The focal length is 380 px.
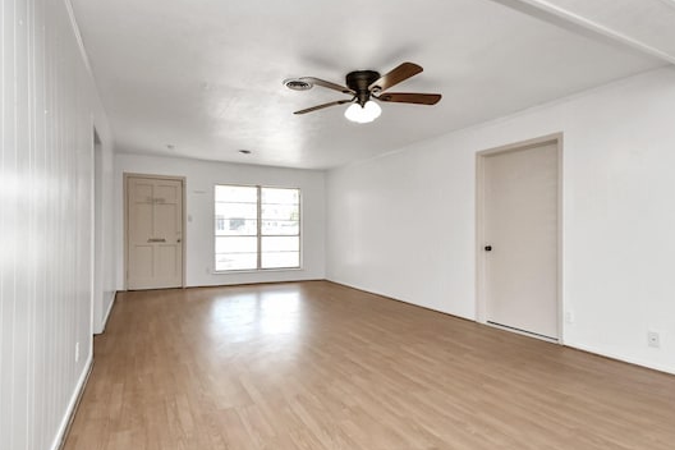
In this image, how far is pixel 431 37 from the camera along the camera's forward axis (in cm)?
263

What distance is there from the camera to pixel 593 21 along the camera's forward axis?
215 cm

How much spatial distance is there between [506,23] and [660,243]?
7.46ft

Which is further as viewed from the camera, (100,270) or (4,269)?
(100,270)

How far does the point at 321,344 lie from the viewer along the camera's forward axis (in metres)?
3.84

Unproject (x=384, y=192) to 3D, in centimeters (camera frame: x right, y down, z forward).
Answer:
(79, -56, 661)

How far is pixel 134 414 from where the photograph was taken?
2.33m

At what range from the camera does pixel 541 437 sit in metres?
2.20

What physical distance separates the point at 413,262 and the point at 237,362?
339cm

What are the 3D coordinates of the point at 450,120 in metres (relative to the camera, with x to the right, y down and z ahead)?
(1.35, -1.25, 4.67)

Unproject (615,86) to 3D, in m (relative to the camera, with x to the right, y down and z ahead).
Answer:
(2.49, -1.25, 3.57)

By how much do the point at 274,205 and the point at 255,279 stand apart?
1.59m

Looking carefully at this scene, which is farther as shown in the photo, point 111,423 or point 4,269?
point 111,423

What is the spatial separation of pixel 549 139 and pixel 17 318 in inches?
177

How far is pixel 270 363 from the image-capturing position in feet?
10.8

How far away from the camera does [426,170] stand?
5.69 meters

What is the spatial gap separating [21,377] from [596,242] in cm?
427

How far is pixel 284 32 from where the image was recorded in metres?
2.53

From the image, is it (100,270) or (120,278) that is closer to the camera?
(100,270)

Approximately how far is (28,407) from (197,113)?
11.3 feet

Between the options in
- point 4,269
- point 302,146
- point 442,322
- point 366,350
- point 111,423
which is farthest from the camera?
point 302,146

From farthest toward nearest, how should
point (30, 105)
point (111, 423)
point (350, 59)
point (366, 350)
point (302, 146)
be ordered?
1. point (302, 146)
2. point (366, 350)
3. point (350, 59)
4. point (111, 423)
5. point (30, 105)

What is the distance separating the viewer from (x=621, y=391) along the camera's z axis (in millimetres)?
2850
